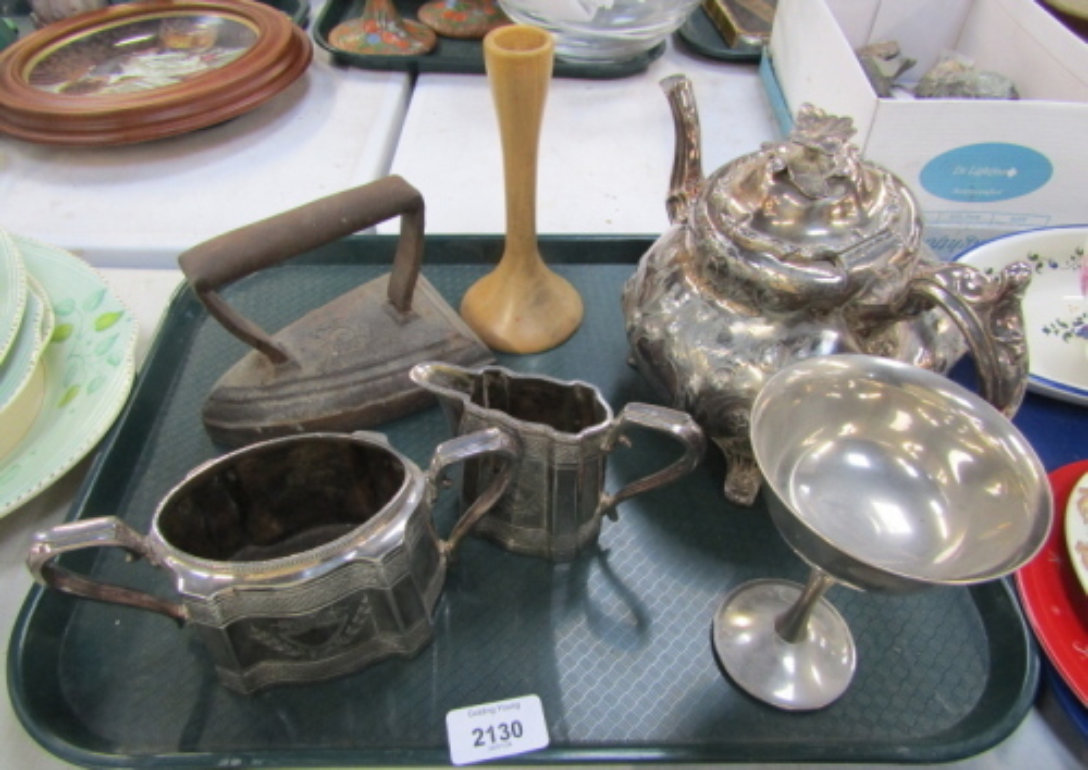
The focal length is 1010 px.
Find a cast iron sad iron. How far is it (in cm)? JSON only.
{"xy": [331, 336], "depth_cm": 56.1}
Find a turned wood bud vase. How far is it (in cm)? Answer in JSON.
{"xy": [523, 268], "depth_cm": 58.7}
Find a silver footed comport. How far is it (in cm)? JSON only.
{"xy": [871, 512], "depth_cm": 44.9}
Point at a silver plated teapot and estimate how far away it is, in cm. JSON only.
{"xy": [801, 281], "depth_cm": 45.1}
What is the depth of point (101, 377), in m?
0.55
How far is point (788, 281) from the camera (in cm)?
45.3
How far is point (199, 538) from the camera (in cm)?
45.4
